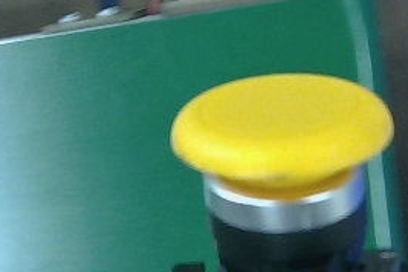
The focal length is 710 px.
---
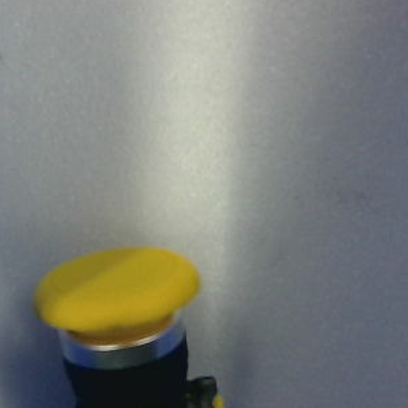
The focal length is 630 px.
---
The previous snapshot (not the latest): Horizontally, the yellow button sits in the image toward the right.
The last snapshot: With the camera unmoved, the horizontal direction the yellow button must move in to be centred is right.
